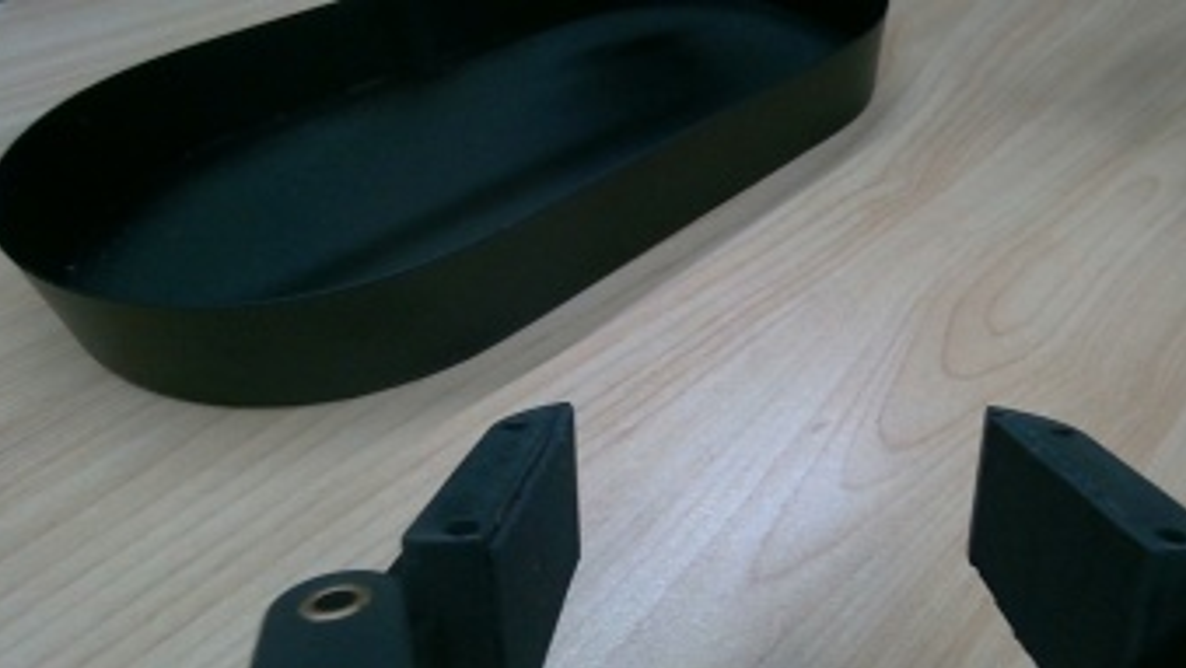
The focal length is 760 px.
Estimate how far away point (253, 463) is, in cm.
16.7
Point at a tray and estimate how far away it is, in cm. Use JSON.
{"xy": [309, 330], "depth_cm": 16.4}
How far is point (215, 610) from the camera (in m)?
0.14
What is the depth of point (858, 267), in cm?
21.4
